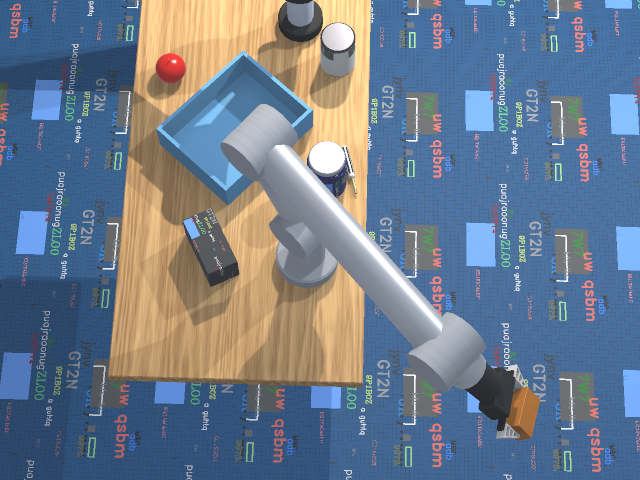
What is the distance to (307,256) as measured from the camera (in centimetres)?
289.6

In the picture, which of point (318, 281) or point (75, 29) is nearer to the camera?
point (318, 281)

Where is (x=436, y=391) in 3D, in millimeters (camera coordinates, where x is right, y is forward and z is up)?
(297, 3767, -386)

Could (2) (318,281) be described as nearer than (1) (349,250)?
No

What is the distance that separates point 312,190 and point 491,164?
1.47 metres

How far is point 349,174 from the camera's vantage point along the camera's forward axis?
3066 millimetres

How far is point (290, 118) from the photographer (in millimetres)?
3128

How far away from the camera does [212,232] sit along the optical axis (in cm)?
295.4

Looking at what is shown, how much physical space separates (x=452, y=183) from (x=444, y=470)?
788 millimetres

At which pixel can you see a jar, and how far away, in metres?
(329, 165), 2.950 metres

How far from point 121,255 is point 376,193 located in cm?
112.3

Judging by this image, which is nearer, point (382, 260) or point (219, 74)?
point (382, 260)

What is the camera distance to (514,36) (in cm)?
415.8

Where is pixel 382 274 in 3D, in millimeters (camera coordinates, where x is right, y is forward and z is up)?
(110, 2602, -61)

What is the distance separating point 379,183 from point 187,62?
3.111 feet

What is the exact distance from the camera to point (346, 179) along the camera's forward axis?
3.05 m

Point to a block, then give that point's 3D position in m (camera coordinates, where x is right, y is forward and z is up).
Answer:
(523, 412), at (0.375, 2.724, -0.318)

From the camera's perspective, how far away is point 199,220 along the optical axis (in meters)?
2.96

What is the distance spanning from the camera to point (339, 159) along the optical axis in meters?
2.96
